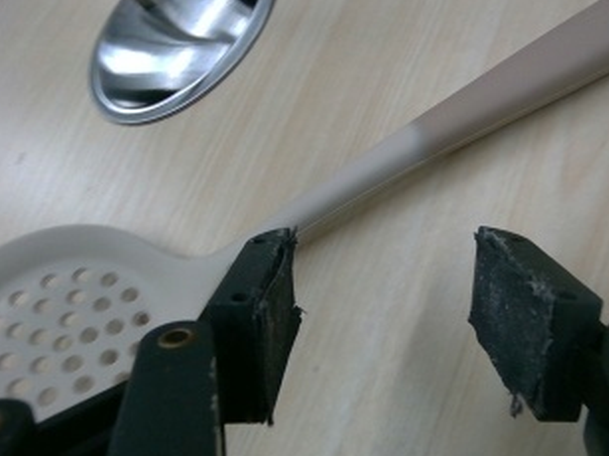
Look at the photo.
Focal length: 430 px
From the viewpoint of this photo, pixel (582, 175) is 13.3 cm away.
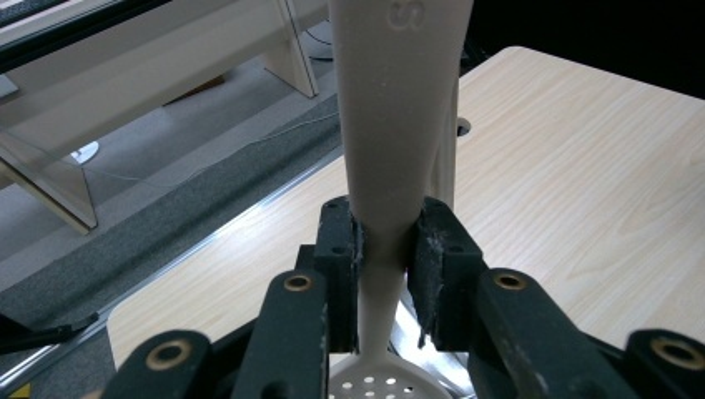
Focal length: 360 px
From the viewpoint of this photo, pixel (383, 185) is 8.3 cm away.
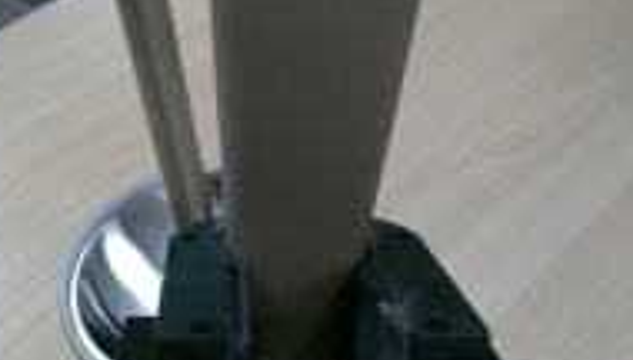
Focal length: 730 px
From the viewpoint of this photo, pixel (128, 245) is 35.8 cm away.
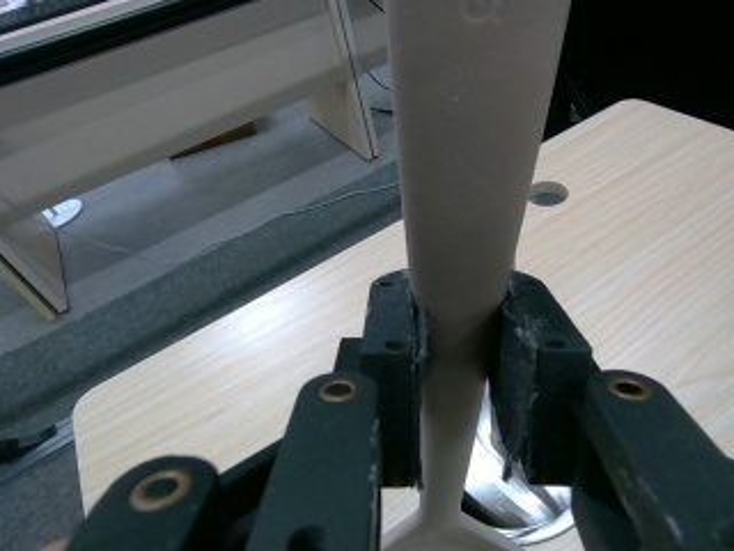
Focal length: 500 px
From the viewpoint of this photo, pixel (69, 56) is 86.2 cm away.
